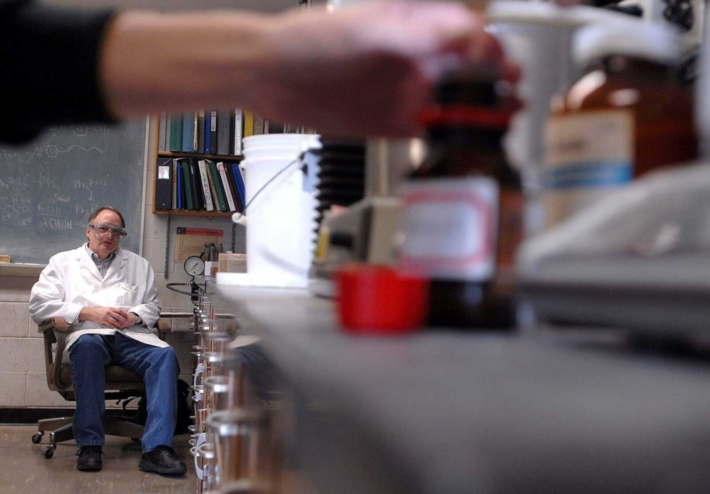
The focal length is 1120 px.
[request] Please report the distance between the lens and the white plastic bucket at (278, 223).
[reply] 316.2 cm
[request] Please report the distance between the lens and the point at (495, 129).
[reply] 211.5 cm
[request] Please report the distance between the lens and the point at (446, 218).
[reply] 208.0 cm
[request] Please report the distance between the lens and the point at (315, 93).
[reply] 220.3 cm
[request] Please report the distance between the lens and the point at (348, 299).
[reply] 204.7 cm
